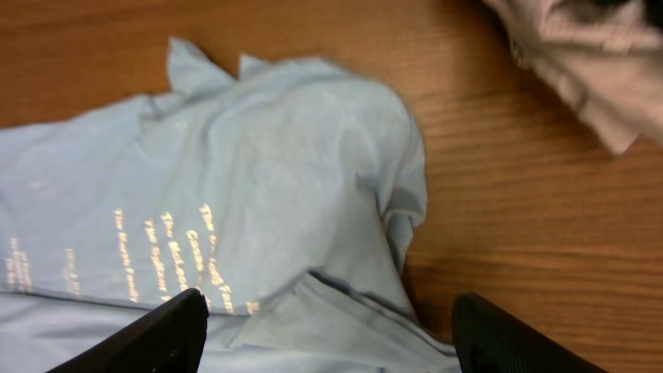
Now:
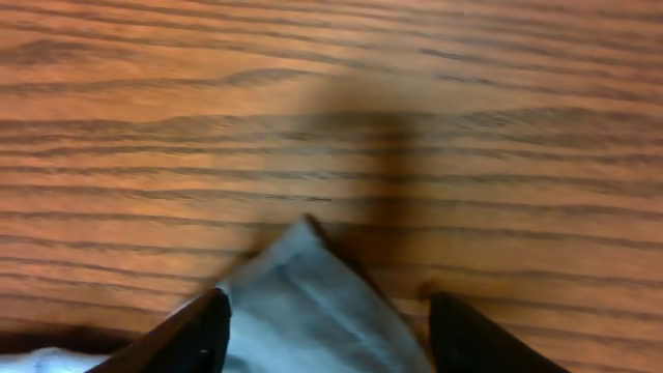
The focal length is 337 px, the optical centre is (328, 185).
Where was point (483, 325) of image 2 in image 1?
on the gripper
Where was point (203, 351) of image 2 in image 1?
on the gripper
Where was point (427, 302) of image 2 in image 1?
on the gripper
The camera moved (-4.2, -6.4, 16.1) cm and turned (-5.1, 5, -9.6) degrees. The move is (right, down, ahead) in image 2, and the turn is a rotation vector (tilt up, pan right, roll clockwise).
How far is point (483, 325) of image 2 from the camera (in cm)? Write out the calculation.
Same point in image 1: it moves with the camera, so can't triangulate
Depth ≈ 7.0 cm
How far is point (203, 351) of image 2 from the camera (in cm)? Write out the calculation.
Same point in image 1: it moves with the camera, so can't triangulate
Depth ≈ 7.8 cm
